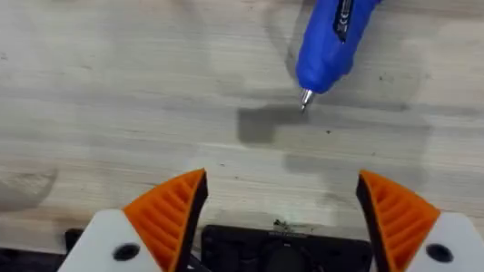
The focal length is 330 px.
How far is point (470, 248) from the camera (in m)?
0.117
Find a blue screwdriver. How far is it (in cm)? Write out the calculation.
Position in the image: (339, 18)
Edges: (303, 40), (352, 61)
Size in pixels = √((352 − 303)² + (61 − 40)²) = 53 px
Physical size ≈ 4.5 cm
Depth = focal length × physical size / size in pixels = 330 × 4.5 / 53 = 28.0 cm
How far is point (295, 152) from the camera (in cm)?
35.6
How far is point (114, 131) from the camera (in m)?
0.358
